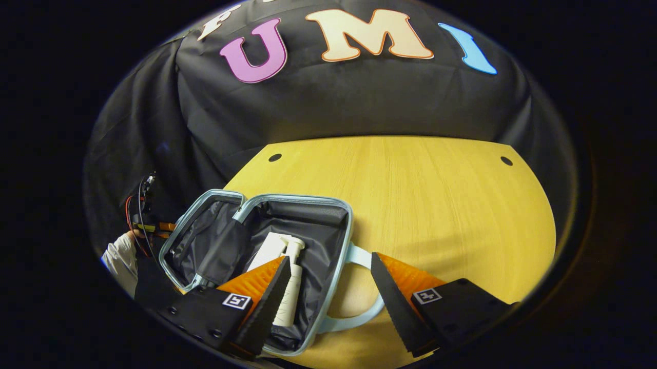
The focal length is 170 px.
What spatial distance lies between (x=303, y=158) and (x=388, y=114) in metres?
0.365

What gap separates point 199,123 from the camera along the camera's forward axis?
24.28 inches

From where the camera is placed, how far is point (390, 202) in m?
0.354

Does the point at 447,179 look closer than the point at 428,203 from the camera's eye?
No

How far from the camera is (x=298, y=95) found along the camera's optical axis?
0.510 m

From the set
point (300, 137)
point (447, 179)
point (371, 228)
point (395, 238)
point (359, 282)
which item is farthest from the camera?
point (300, 137)

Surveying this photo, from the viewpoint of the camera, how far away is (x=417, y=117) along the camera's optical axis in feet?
1.611

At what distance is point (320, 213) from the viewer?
11.76 inches

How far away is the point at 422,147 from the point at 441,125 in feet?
0.525

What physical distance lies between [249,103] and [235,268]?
0.685m

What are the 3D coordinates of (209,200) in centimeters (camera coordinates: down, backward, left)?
(3.7, -40.1, 36.7)

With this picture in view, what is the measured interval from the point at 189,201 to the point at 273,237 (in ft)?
2.651

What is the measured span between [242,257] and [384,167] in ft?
1.467

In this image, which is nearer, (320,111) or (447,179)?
(447,179)

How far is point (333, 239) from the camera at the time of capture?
11.45 inches

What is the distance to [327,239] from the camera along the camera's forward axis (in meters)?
0.294

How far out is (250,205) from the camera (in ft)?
1.067

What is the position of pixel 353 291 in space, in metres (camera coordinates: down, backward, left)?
(0.194, -0.223, -0.040)

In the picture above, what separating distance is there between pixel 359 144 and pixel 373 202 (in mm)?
310

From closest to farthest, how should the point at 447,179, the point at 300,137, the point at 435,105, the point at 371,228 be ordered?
the point at 371,228 → the point at 447,179 → the point at 435,105 → the point at 300,137

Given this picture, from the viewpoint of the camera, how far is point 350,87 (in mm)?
461

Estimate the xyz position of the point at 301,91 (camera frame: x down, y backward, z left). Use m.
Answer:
(-0.408, -0.495, 0.102)
